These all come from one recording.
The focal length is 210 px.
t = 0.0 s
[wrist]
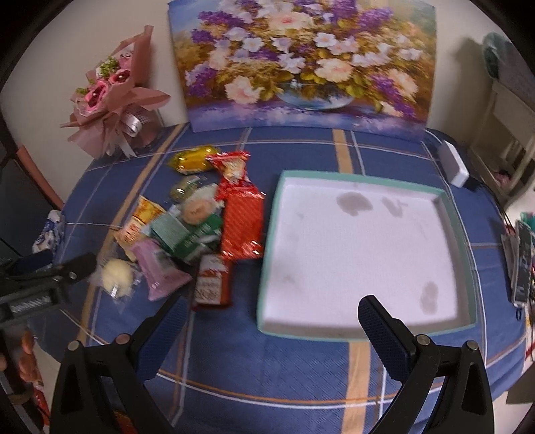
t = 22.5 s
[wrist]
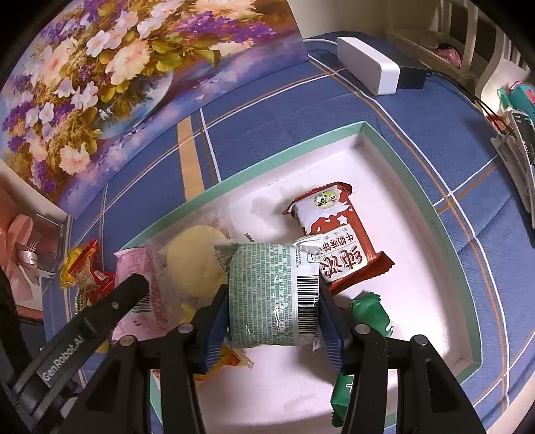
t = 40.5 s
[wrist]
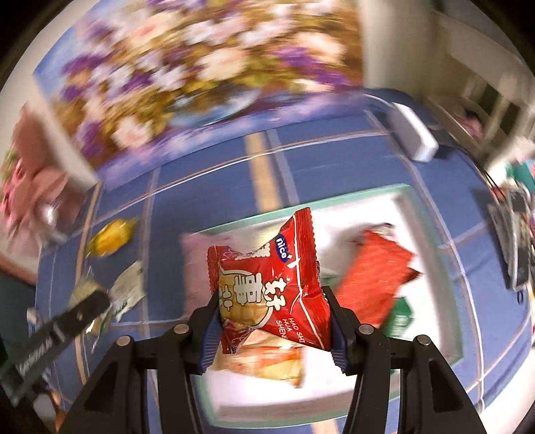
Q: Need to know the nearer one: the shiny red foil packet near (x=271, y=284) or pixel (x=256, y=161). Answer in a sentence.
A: Of the shiny red foil packet near (x=271, y=284) and pixel (x=256, y=161), the camera is closer to the shiny red foil packet near (x=271, y=284).
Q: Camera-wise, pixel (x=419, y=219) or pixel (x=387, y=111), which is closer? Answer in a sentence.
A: In the comparison between pixel (x=419, y=219) and pixel (x=387, y=111), the closer to the camera is pixel (x=419, y=219).
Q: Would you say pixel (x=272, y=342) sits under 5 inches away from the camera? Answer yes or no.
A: No.
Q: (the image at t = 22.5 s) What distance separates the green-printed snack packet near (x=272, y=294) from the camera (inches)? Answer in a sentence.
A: The distance between the lens and the green-printed snack packet near (x=272, y=294) is 3.8 inches.
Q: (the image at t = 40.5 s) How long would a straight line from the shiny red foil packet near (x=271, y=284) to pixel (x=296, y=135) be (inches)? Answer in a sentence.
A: The vector from the shiny red foil packet near (x=271, y=284) to pixel (x=296, y=135) has a length of 12.0 inches.
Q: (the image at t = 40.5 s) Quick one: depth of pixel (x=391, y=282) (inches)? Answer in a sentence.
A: Pixel (x=391, y=282) sits 6.5 inches from the camera.
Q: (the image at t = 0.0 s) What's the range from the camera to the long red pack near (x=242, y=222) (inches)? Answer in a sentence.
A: The depth of the long red pack near (x=242, y=222) is 10.8 inches.
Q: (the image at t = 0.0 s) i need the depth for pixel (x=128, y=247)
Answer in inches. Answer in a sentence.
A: Seen from the camera, pixel (x=128, y=247) lies at a depth of 10.6 inches.
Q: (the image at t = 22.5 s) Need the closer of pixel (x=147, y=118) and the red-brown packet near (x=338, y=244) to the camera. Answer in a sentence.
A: When pixel (x=147, y=118) and the red-brown packet near (x=338, y=244) are compared by distance to the camera, the closer is the red-brown packet near (x=338, y=244).
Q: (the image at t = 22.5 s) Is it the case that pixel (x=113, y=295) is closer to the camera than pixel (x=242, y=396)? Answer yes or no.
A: Yes.
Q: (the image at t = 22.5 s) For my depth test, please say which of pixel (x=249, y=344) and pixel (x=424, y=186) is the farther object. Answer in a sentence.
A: Comparing pixel (x=249, y=344) with pixel (x=424, y=186), the object at greater depth is pixel (x=424, y=186).
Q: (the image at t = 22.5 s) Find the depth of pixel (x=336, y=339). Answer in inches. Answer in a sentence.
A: The picture puts pixel (x=336, y=339) at a depth of 2.8 inches.
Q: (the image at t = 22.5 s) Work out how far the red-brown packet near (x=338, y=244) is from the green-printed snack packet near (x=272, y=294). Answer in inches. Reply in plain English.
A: Straight-line distance, the red-brown packet near (x=338, y=244) to the green-printed snack packet near (x=272, y=294): 2.2 inches.
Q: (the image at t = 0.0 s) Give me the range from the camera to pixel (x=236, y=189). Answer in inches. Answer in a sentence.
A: The picture puts pixel (x=236, y=189) at a depth of 12.2 inches.
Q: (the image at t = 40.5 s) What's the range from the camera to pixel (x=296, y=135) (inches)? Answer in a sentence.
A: Pixel (x=296, y=135) has a depth from the camera of 12.6 inches.
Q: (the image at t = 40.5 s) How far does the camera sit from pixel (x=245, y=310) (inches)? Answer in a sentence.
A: Pixel (x=245, y=310) is at a depth of 3.3 inches.
